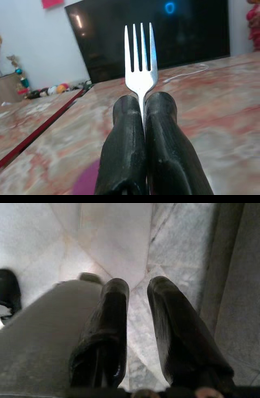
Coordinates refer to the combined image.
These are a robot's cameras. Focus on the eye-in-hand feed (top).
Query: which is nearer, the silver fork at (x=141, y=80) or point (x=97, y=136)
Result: The silver fork at (x=141, y=80)
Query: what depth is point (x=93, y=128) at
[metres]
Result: 0.469 m
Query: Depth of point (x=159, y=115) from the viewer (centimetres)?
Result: 7.8 cm
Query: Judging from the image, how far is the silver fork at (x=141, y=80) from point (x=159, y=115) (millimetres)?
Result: 41 mm
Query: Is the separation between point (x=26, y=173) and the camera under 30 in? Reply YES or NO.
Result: YES
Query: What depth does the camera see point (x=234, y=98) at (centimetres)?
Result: 42.9 cm
